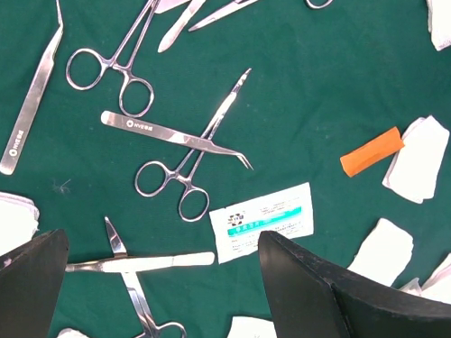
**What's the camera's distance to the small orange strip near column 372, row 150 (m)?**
Around 0.314 m.

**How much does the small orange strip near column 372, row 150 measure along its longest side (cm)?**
Around 6.2 cm.

